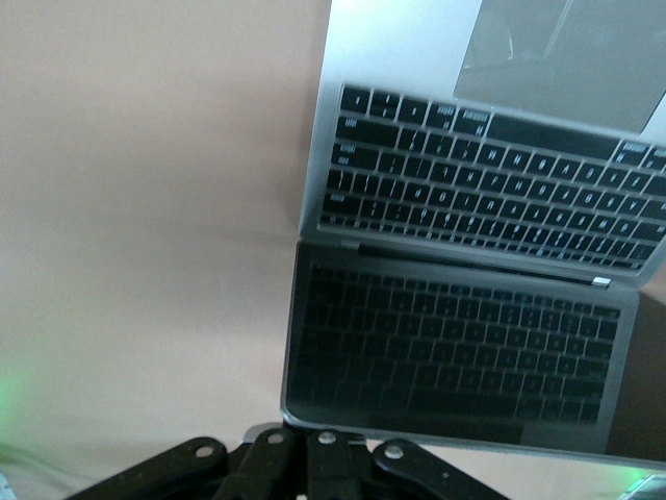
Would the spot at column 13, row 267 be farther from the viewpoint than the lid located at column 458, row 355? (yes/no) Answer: yes
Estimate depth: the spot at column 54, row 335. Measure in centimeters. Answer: 37.2 cm
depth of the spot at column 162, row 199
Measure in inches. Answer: 11.8 in
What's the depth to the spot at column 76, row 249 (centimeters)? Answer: 32.1 cm
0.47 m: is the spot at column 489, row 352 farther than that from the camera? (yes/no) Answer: no
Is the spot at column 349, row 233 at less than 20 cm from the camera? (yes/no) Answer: no
